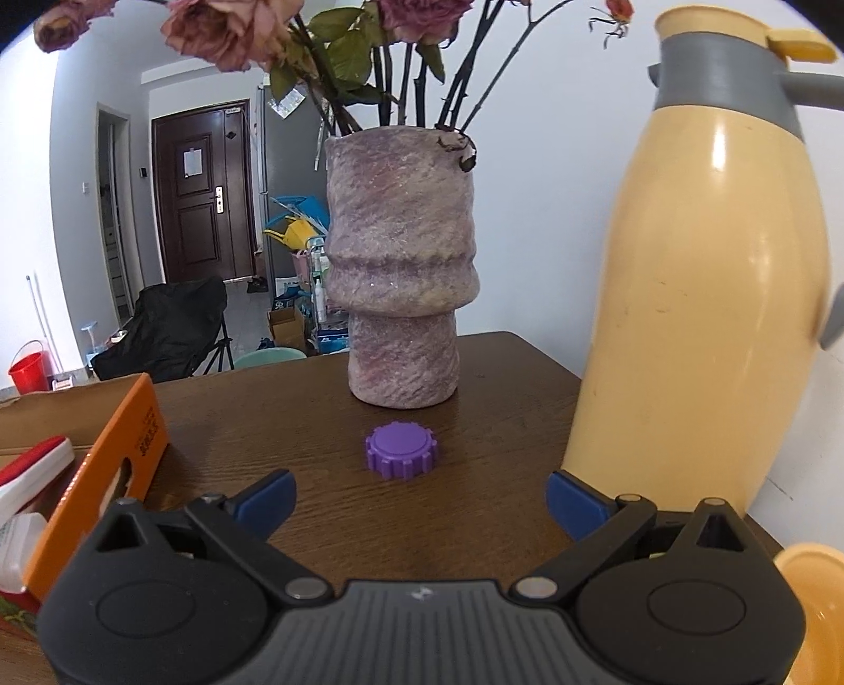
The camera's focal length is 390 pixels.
Tell me if the purple lid is wider than 3 cm. Return a boolean.
True
